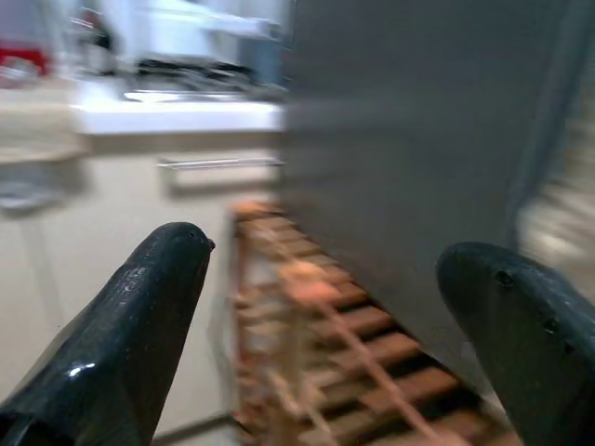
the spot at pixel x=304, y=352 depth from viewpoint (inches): 19
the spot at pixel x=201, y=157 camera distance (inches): 24
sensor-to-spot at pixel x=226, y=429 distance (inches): 36
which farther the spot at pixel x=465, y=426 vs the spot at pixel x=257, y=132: spot at pixel x=257, y=132
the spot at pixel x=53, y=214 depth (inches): 22
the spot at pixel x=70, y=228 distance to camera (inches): 22
